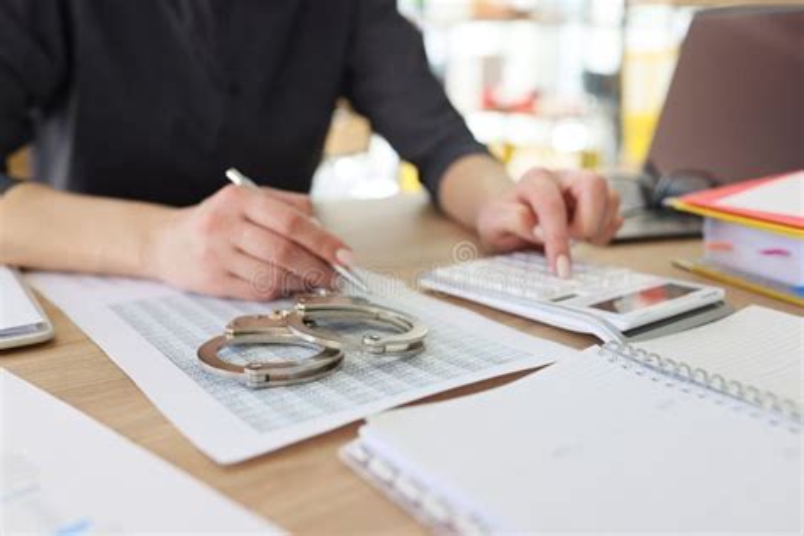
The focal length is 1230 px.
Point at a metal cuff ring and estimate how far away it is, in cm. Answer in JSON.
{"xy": [272, 368], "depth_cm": 68.1}
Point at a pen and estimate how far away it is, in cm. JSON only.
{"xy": [338, 268], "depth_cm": 85.6}
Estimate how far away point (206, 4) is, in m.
1.137
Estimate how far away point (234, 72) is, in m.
1.176
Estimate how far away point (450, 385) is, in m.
0.687
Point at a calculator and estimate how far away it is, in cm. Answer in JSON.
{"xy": [572, 292], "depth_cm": 82.8}
